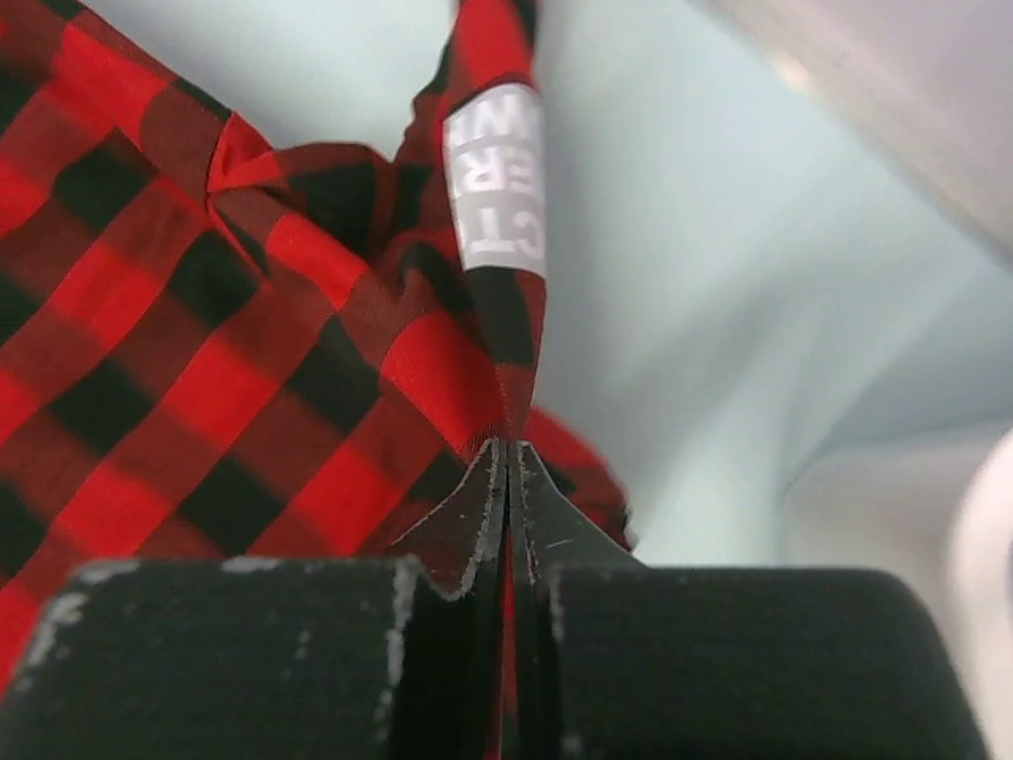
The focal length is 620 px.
### The label — how wide is it in reality? (in centimetres)
Around 3.7cm, I'd say.

### Estimate the distance that separates the label at pixel (494,149) and the cloth at pixel (258,360). (in centimetres)
roughly 14.5cm

### Which one's nearer, the label or the cloth at pixel (258,360)?
The label is closest.

